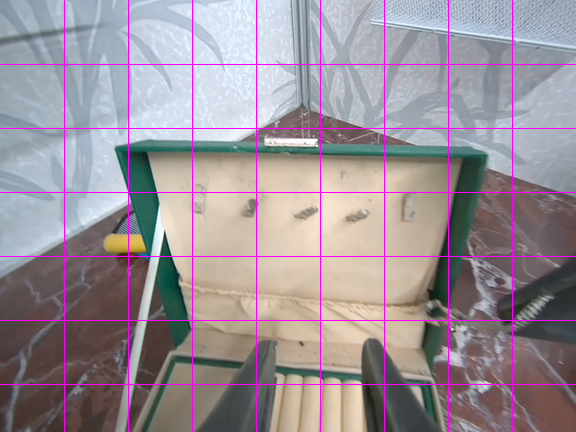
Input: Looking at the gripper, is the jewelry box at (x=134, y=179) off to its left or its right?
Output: left
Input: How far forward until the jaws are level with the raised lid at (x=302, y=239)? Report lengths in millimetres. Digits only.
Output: 99
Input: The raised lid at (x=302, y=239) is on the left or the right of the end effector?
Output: left
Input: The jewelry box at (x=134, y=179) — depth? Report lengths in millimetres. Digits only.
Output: 166
